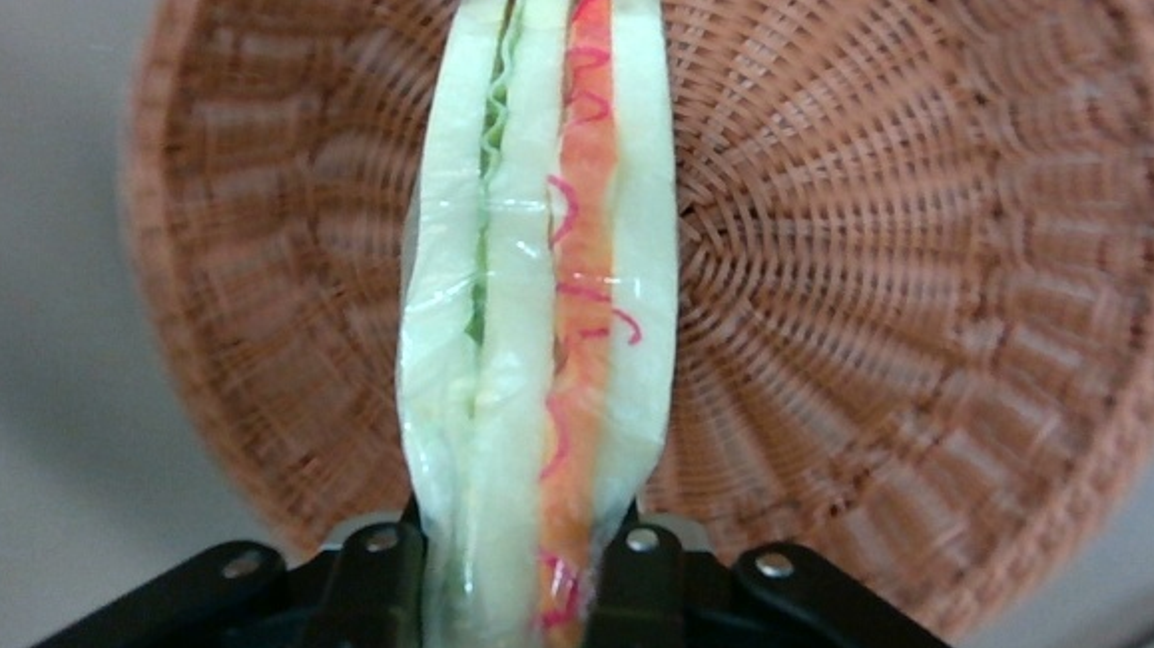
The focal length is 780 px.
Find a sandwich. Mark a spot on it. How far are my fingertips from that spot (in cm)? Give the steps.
Where the fingertips would meet: at (536, 479), depth ≈ 16.3 cm
Sandwich: at (541, 324), depth ≈ 13.5 cm
Ahead = object depth − fingertip depth = 13.5 − 16.3 = -2.8 cm
Right of the fingertips ≈ 0.3 cm
Down from the fingertips ≈ -3.6 cm
Straight-line distance = √(ahead² + right² + down²) = √((-2.8)² + 0.3² + (-3.6)²) = 4.6 cm
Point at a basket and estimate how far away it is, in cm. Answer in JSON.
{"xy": [907, 204], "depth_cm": 23.7}
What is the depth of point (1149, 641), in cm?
28.2
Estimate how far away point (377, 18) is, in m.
0.241
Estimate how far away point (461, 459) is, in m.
0.128
